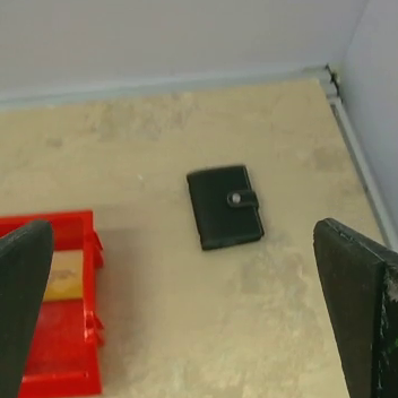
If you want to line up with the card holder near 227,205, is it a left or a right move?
Right.
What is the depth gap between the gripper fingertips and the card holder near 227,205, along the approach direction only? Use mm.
Approx. 237mm.
